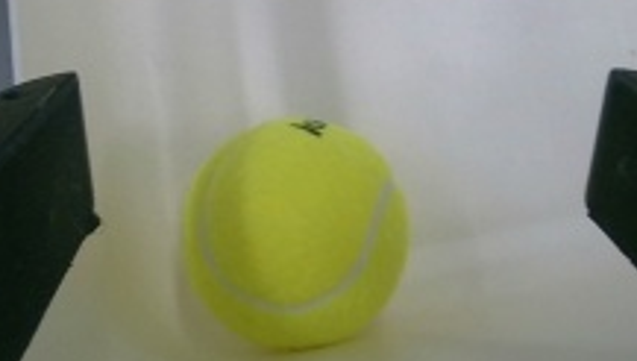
range to the point at (488, 286) (inches)	8.8
the point at (403, 157) depth (inches)	9.2
lens-to-point at (544, 215) distance (inches)	9.0
front-most of the point at (42, 289), the point at (383, 92)	point at (42, 289)
measured depth of the point at (500, 215) (inches)	9.0
the point at (477, 1) distance from lens (inches)	9.5
distance from the point at (383, 92) to the point at (488, 286) (inches)	3.1
